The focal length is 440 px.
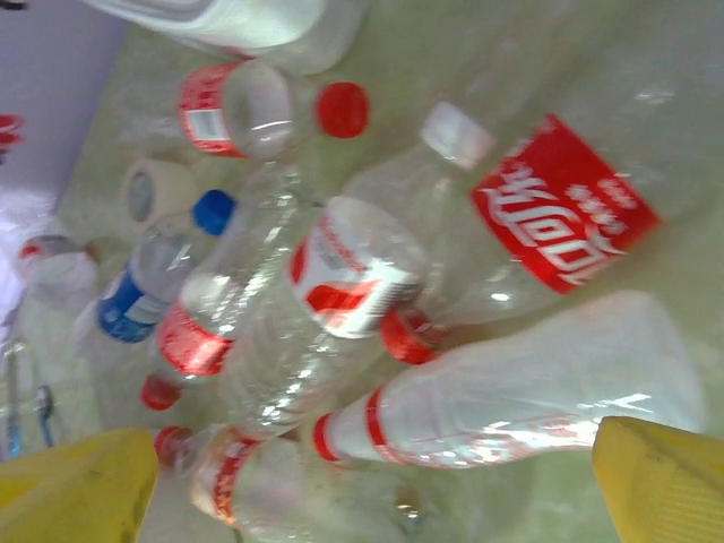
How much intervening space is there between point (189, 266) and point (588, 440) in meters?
0.301

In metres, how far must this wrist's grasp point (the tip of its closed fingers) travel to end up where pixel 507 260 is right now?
0.106

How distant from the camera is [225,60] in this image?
1.160 ft

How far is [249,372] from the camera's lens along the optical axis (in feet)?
0.865

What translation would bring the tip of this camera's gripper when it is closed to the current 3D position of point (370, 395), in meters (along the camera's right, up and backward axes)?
(0.001, -0.032, -0.152)

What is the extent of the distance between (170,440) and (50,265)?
25.7cm

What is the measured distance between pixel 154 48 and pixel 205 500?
40.5cm

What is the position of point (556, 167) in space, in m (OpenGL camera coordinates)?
(0.069, 0.038, -0.159)

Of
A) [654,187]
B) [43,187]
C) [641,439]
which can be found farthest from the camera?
[43,187]

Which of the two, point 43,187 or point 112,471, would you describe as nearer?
point 112,471

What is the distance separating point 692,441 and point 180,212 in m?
0.366

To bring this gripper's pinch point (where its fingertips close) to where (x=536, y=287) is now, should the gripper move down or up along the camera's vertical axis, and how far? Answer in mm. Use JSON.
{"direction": "up", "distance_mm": 30}

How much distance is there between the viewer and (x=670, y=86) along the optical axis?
187 millimetres

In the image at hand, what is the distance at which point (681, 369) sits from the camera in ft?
0.495

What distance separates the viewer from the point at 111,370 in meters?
0.497

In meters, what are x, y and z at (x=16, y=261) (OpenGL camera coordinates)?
(-0.388, 0.012, -0.484)

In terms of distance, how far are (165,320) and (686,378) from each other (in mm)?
303

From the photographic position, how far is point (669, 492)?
2.80 inches

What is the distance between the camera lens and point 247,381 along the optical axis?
0.872ft

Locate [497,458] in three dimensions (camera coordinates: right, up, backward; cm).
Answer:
(5.6, -7.9, -18.6)

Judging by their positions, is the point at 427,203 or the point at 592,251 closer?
the point at 592,251

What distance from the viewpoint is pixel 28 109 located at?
47.9cm

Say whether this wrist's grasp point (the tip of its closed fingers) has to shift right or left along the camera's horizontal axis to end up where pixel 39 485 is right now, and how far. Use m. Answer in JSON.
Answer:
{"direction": "left", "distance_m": 0.053}

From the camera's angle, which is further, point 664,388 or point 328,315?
point 328,315

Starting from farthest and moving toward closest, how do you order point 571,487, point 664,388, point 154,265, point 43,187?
1. point 43,187
2. point 154,265
3. point 571,487
4. point 664,388

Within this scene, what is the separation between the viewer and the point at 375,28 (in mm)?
274

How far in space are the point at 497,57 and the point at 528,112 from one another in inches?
1.42
